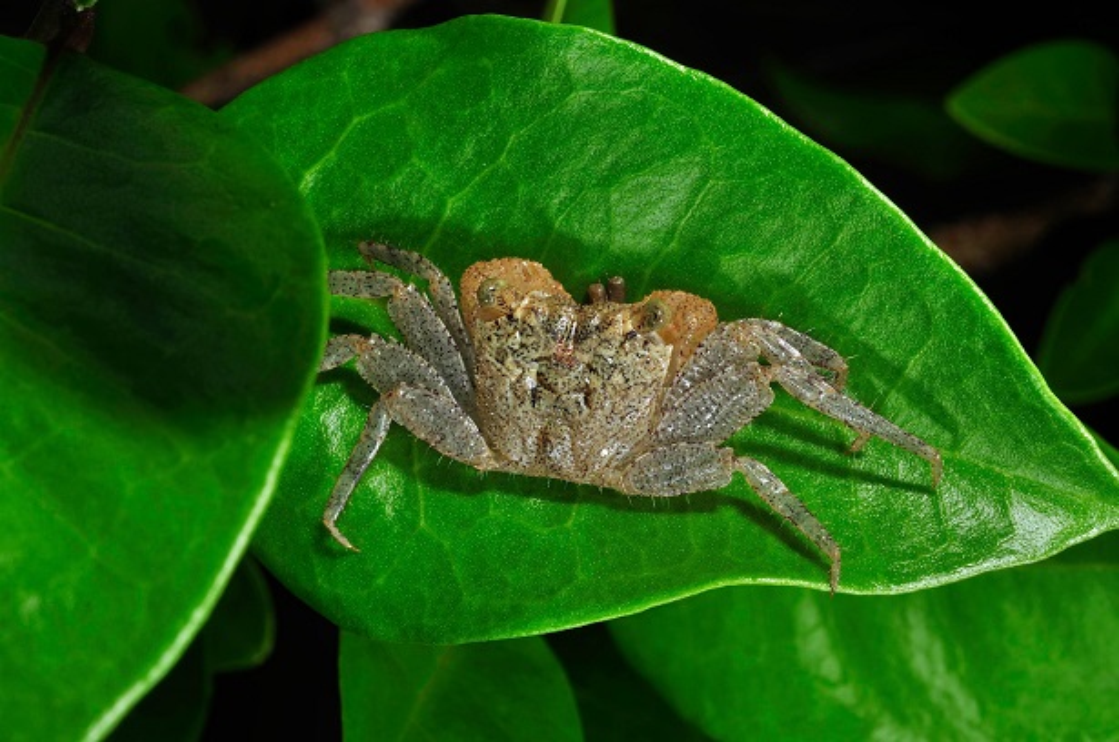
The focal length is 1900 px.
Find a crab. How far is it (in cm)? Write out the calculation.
Pixel: (583, 384)
Opposite edges: (326, 346), (937, 455)
Size in the image = sqrt((937 - 326)**2 + (455 - 346)**2) = 621 px
Physical size ~ 5.0 cm
Depth = focal length * physical size / size in the image = 1900 * 5.0 / 621 = 15.3 cm
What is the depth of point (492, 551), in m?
0.137
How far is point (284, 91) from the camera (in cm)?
13.5
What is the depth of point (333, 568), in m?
0.136
